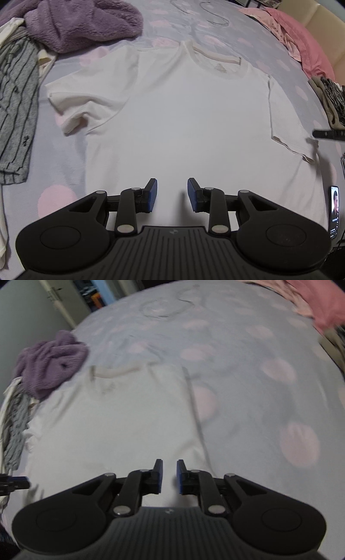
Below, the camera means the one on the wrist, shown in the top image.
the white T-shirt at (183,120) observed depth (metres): 0.250
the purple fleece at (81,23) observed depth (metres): 0.221
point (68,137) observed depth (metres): 0.203
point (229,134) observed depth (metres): 0.258
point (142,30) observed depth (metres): 0.366
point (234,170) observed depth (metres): 0.230
